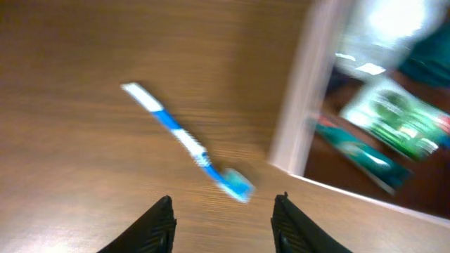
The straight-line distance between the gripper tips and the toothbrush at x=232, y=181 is 16.6 cm.
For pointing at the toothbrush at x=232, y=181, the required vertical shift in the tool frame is down.
